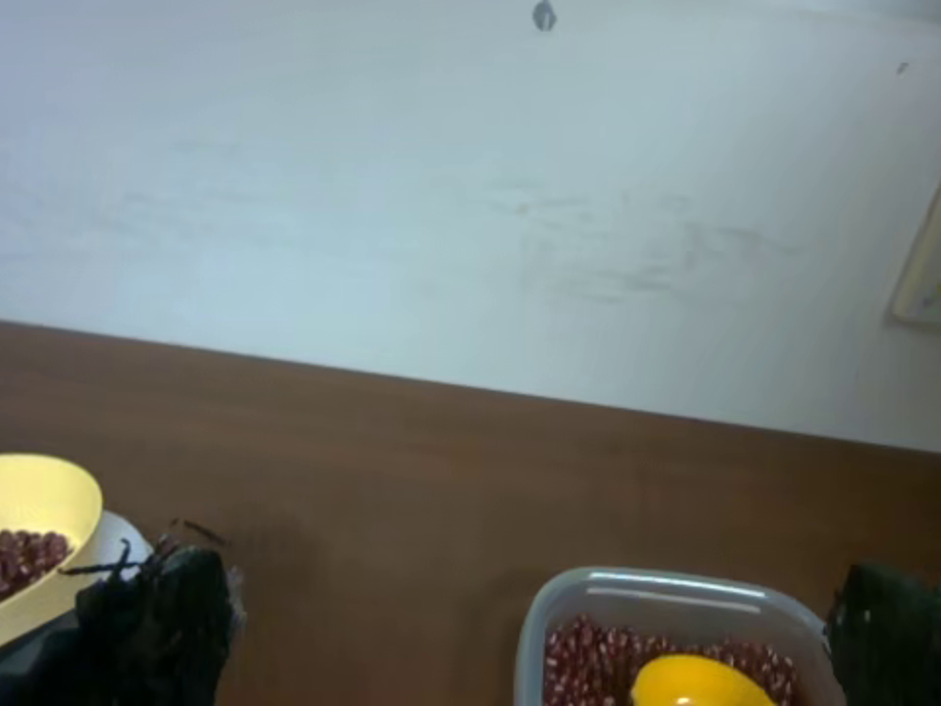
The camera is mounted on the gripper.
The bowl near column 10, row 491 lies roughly 0.382 m from the fingertips.
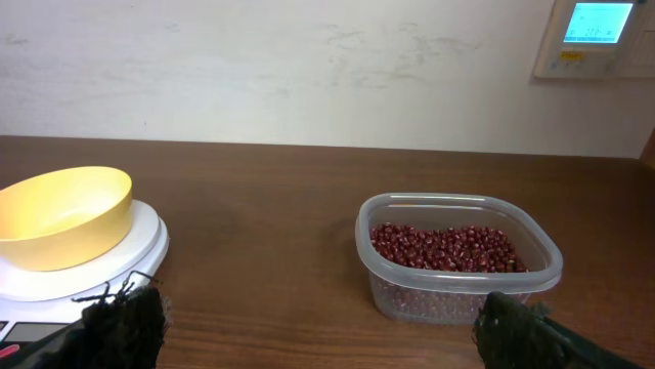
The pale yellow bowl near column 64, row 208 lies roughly 0.368 m from the fingertips.
